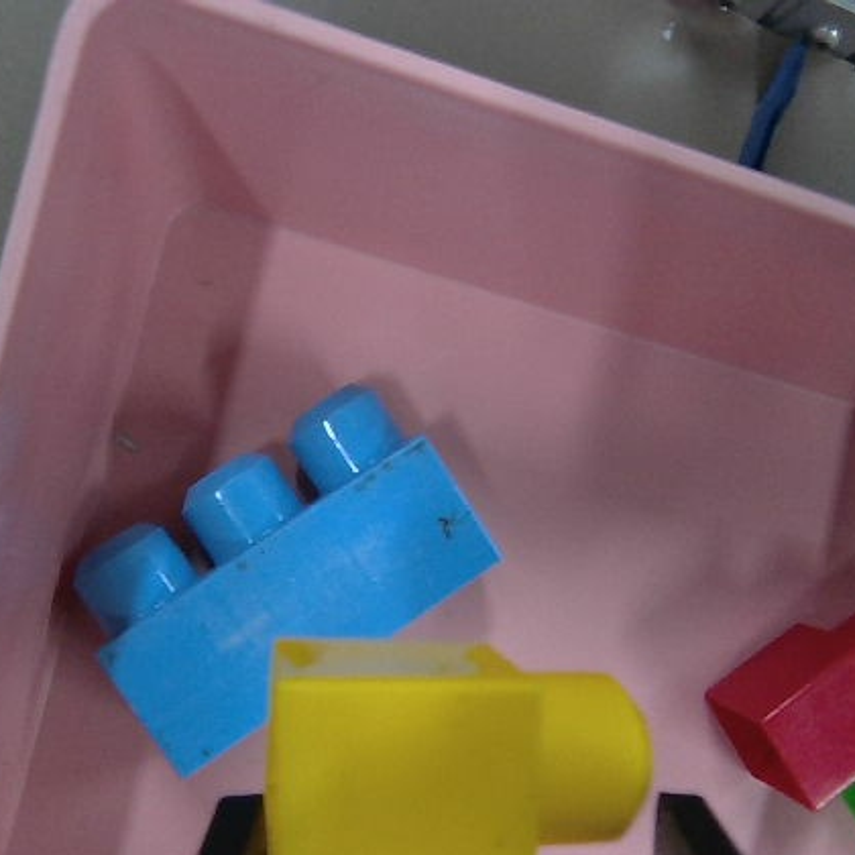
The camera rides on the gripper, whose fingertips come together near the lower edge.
<question>How deep is the red block relative to the fingertips, in the gripper's pointing direction (millimetres)?</question>
<answer>around 105 mm</answer>
<question>How should I move, left or right, to get my gripper in line with the red block?</question>
<answer>right</answer>
